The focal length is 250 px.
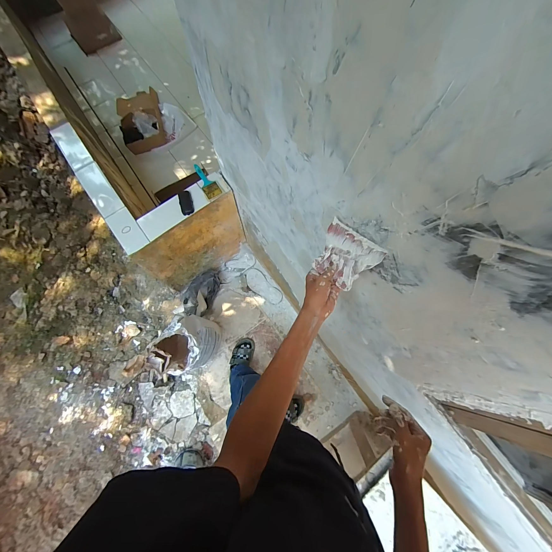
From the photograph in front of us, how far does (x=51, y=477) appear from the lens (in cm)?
146.5

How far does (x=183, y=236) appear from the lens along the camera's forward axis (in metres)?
1.134

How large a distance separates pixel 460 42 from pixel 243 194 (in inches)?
34.00

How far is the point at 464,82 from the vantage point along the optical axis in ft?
0.717

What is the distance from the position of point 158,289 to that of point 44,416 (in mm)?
1046

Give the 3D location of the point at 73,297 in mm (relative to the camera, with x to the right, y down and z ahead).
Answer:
(-1357, 143, 1669)

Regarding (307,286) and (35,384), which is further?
(35,384)

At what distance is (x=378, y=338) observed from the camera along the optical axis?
0.714 metres

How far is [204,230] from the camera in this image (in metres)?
1.205

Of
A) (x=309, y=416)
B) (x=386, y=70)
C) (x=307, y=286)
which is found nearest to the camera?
(x=386, y=70)

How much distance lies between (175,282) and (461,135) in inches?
55.65

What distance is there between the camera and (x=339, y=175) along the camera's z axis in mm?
439

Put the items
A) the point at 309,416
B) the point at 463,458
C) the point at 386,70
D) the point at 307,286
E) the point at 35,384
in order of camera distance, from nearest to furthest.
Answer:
the point at 386,70
the point at 307,286
the point at 463,458
the point at 309,416
the point at 35,384

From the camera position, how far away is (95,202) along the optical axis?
1.067m

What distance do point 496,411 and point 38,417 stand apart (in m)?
2.291

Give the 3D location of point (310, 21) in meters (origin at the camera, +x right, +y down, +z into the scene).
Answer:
(0.043, -0.318, 0.311)

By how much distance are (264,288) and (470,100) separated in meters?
1.369

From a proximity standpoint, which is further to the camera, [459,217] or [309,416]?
[309,416]

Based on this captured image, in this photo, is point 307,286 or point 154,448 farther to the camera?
point 154,448

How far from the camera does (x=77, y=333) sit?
5.430ft

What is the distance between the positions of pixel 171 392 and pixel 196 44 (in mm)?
1639

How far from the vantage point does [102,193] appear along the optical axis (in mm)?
1065

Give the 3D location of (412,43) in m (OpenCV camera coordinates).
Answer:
(0.129, -0.221, 0.236)
